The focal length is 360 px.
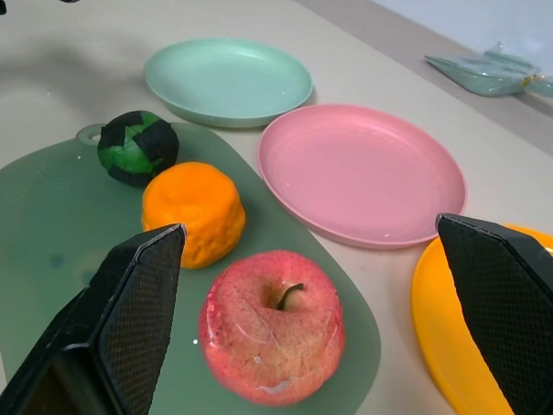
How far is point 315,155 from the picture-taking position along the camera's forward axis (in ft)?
1.187

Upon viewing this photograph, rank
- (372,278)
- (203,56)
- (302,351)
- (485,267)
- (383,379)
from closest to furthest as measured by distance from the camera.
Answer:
(485,267) < (302,351) < (383,379) < (372,278) < (203,56)

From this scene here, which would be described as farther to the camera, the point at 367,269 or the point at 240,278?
the point at 367,269

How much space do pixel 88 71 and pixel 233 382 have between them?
0.409 metres

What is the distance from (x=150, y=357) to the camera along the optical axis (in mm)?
74

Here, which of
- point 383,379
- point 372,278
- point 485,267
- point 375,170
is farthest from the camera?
point 375,170

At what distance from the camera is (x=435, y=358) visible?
0.727 feet

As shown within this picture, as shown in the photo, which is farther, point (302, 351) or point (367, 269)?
point (367, 269)

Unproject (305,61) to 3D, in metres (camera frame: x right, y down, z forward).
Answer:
(0.041, -0.207, 0.514)

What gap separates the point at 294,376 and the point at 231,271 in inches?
2.33

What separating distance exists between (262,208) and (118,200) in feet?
0.384

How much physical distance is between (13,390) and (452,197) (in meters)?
0.338

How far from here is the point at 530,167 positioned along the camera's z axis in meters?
0.395

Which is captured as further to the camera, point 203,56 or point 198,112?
point 203,56

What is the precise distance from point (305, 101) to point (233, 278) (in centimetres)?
28.1

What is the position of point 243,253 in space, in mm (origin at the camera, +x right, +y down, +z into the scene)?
(-25, 34, 270)

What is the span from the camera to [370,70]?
521mm

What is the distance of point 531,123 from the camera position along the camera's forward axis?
1.533ft

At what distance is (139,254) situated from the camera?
0.074m

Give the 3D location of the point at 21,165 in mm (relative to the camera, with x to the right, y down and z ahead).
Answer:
(-220, -36, 308)

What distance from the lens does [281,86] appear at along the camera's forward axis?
0.446 meters

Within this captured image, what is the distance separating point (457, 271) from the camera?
3.56 inches

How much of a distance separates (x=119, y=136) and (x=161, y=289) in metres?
0.220
